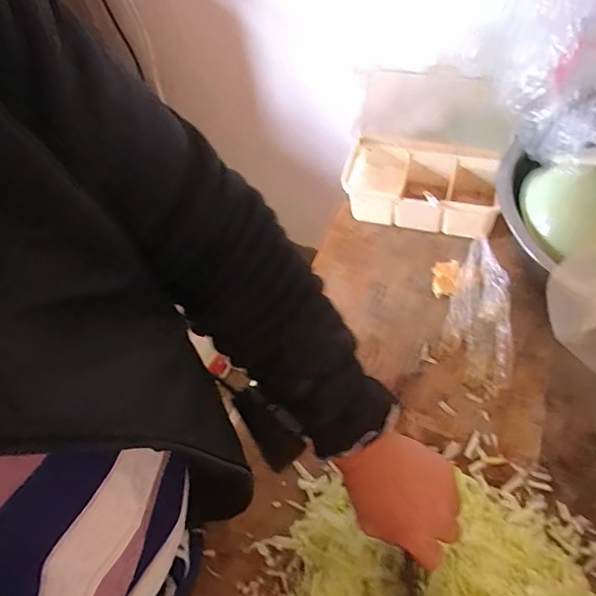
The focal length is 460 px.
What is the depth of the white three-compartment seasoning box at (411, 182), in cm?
63.7
